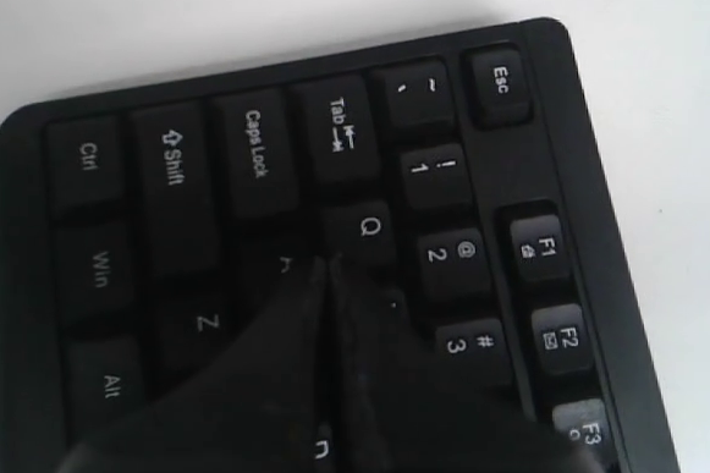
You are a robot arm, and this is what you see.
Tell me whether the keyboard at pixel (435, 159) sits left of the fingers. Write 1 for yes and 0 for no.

0

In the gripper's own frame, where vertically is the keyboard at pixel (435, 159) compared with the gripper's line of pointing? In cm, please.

2.6 centimetres up

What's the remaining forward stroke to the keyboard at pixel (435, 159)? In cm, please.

about 2.8 centimetres

